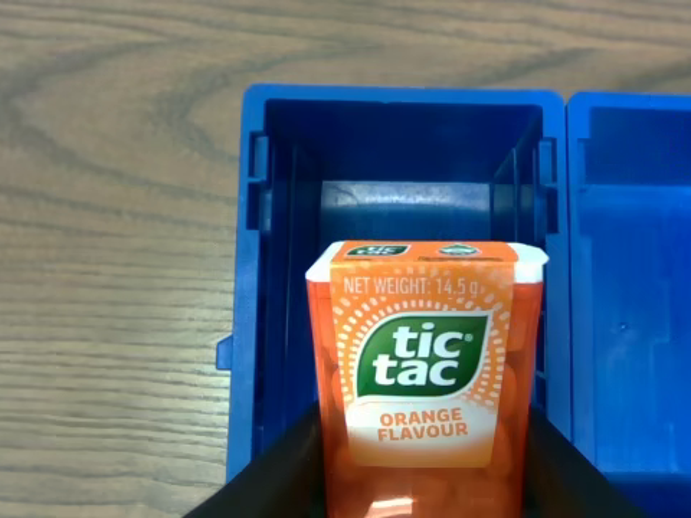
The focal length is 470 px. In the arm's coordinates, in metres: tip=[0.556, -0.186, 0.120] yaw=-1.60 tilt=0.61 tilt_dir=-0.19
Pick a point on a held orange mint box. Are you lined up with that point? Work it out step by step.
Held orange mint box: at (428, 366)
Where the gripper would land if lowered straight down: (415, 432)
Offset right in the image ≈ 0.001 m
Offset up in the image ≈ 0.016 m
Image right, in the arm's axes = (cos(yaw), sin(yaw)) = (cos(-1.60), sin(-1.60)) = (-0.029, -1.000)
Image up, in the arm's axes = (-sin(yaw), cos(yaw)) = (1.000, -0.029)
Move = offset right * image right + offset up * image up = 0.001 * (-0.029, -1.000) + 0.016 * (1.000, -0.029) = (0.016, -0.001) m
Goal = tip + move = (0.556, -0.186) + (0.016, -0.001) = (0.572, -0.187) m
Distance to move = sqrt(0.016^2 + (-0.001)^2) = 0.016 m
Lined up (within 0.02 m)? 0.016 < 0.02, so yes
